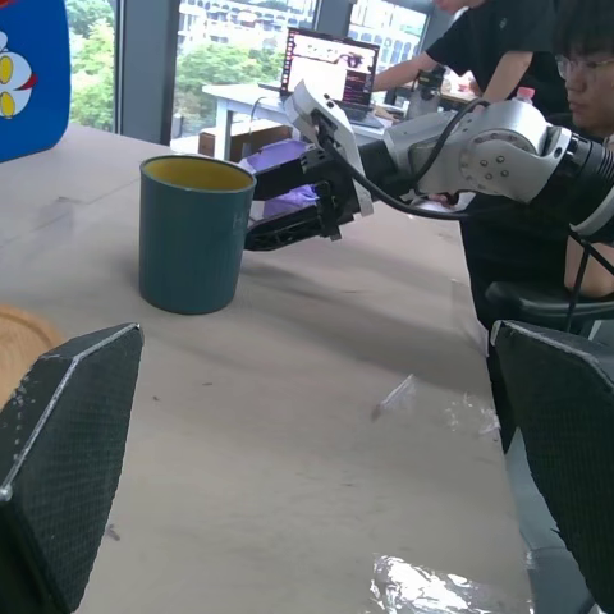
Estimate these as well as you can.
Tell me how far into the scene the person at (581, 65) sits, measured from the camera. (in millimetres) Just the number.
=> 814
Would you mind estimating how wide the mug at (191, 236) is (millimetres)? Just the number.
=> 68
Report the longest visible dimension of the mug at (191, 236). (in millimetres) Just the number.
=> 109
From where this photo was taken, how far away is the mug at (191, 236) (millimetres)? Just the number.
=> 313
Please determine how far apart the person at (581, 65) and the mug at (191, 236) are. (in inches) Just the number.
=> 32.5
